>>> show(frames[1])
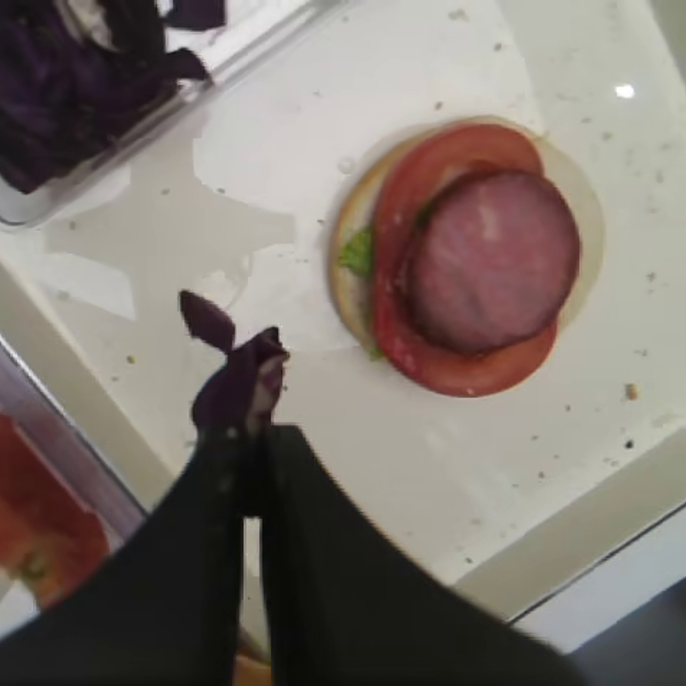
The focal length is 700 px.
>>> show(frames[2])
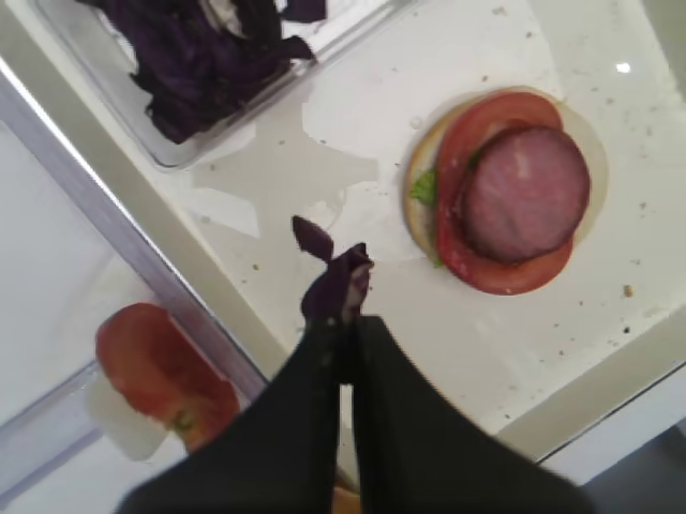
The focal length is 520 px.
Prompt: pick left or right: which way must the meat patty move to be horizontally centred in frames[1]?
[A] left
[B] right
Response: [A]

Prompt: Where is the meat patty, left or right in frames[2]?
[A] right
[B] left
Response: [A]

